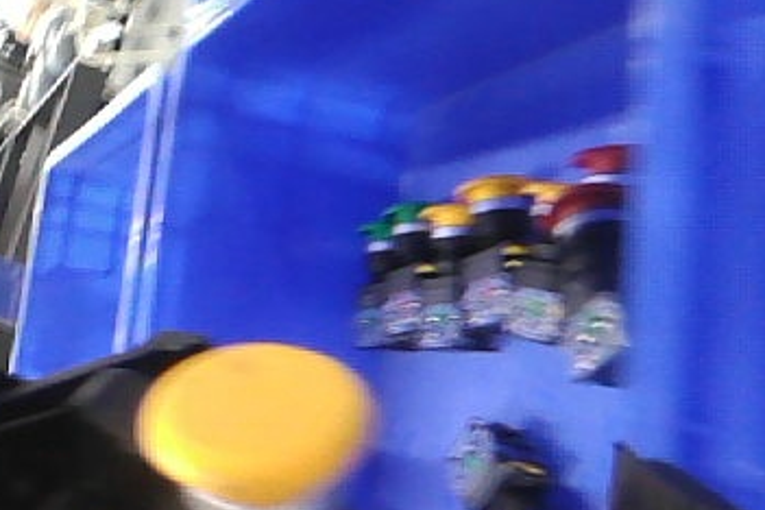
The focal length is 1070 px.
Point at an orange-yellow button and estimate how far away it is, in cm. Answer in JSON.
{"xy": [262, 423], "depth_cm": 18.1}
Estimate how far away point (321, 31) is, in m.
0.562
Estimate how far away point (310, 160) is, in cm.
66.2
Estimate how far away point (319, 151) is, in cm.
66.4
